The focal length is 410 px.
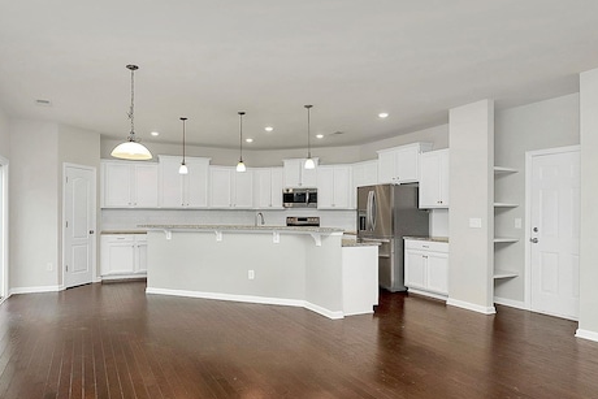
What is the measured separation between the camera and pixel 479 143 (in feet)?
18.4

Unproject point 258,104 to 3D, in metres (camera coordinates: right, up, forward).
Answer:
(-0.57, 1.26, 5.53)

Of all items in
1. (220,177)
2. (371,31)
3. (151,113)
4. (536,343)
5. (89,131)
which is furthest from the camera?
(220,177)

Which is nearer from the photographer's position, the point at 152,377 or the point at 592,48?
the point at 152,377

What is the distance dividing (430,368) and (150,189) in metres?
6.19

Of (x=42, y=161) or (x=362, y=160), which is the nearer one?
(x=42, y=161)

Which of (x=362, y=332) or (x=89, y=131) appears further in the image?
(x=89, y=131)

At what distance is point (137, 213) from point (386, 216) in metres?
4.77

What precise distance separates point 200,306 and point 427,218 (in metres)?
4.07

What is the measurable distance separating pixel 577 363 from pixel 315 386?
2.36 m

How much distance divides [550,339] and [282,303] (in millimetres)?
2979

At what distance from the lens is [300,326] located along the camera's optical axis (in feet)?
14.6

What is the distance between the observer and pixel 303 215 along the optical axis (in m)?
8.89

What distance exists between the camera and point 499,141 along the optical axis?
6160mm

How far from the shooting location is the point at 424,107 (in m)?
5.89

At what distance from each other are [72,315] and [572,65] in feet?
20.1

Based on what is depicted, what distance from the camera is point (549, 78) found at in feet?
15.7

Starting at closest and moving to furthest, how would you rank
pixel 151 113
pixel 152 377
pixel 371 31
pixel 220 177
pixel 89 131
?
pixel 152 377 → pixel 371 31 → pixel 151 113 → pixel 89 131 → pixel 220 177

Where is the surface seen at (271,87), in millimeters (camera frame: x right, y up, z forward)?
(-347, 1298, 4857)

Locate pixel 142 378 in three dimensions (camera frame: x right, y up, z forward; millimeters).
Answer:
(-1188, -1359, 2908)

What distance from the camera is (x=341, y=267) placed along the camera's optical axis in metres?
4.83

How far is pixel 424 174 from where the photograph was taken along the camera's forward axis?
22.3 ft

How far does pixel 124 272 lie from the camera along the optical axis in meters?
7.32
